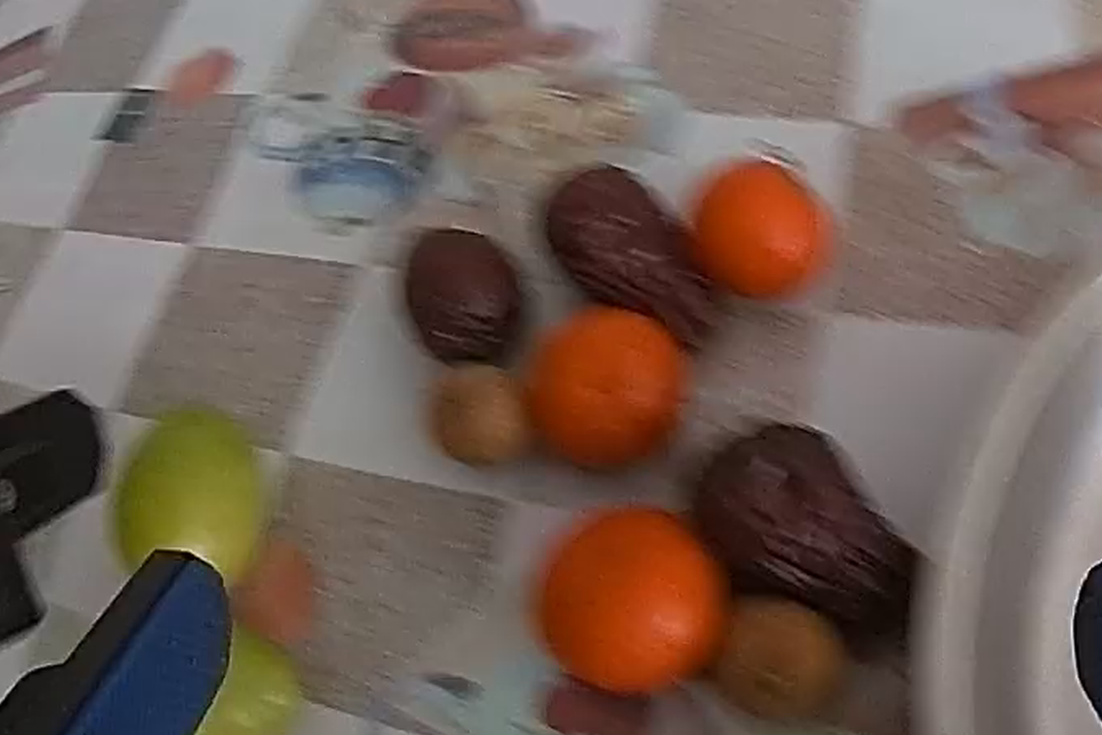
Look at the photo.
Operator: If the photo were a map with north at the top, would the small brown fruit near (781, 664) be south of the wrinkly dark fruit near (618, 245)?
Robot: yes
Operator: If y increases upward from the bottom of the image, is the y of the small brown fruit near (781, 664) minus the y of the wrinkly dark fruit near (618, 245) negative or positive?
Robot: negative
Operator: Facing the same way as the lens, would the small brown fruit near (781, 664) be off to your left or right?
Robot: right
